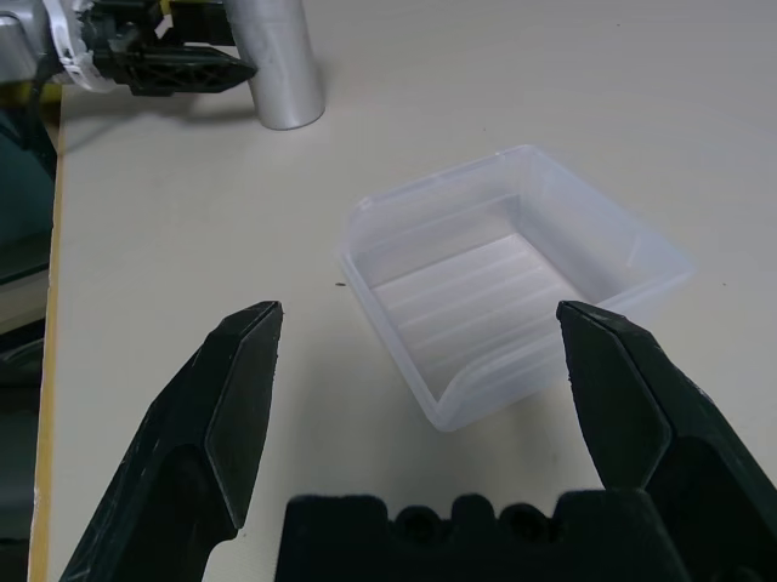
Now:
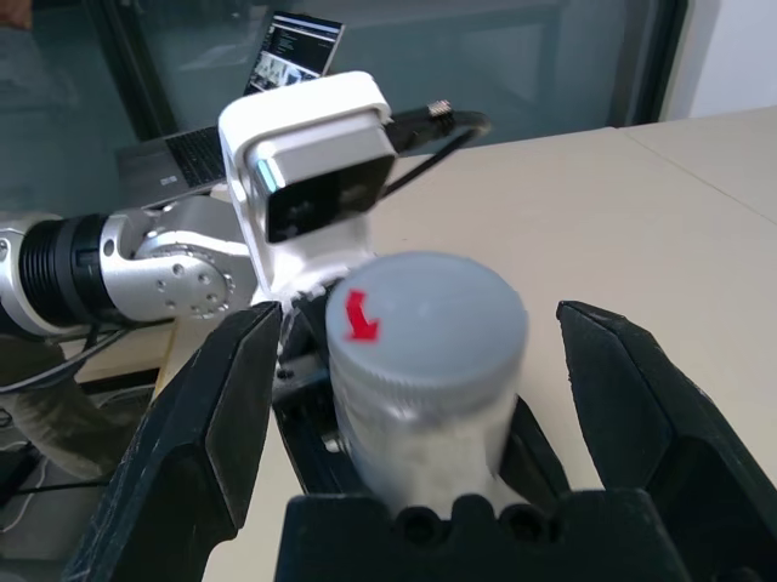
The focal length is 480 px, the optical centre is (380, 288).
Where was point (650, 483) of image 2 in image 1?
on the gripper
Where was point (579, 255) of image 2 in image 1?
[466, 38]
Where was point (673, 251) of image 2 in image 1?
[548, 24]
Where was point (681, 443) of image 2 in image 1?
on the gripper
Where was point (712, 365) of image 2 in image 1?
[593, 83]
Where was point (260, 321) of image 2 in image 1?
on the gripper
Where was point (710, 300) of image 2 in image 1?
[585, 46]
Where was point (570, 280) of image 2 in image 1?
[461, 55]
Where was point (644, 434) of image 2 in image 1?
on the gripper
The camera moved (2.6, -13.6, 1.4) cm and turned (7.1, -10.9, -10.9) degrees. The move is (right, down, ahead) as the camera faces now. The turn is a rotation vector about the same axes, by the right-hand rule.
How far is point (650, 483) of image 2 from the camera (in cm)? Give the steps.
Match in image 1: it moves with the camera, so can't triangulate
Depth ~ 8.1 cm
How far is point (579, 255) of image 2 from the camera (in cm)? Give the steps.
Match in image 1: (466, 38)
Lens distortion: small
Without the rotation = (466, 38) rotated by (-7.1, 10.9, 10.9) degrees = (599, 126)
Parallax in y = 126 - 255 = -129 px
Pixels from centre = 126 - 288 = -162 px
Depth = (focal length * move down - pixels from centre * move ahead) / parallax = (480 * (-13.6) - (-162) * 1.4) / (-129) = (-6528 - (-226.8)) / (-129) = -6301.2 / (-129) = 48.8 cm
